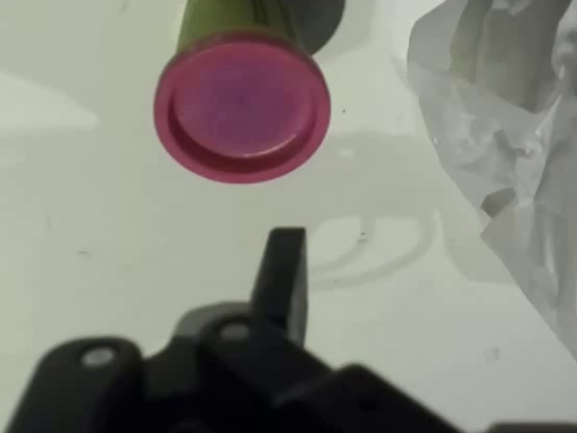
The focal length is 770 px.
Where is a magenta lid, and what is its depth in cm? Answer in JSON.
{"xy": [244, 95], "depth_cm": 22.0}
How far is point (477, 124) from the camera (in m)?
0.261
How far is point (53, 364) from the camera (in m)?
0.106
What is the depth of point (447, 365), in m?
0.412
